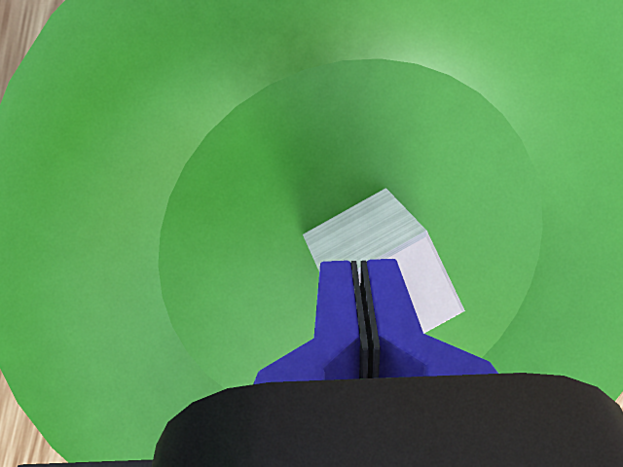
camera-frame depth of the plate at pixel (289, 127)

160 mm.

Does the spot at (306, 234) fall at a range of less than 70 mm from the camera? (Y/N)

N.

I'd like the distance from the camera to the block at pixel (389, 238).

147 mm.

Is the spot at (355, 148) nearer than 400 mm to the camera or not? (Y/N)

Y.

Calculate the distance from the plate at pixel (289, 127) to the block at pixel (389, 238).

40 mm.

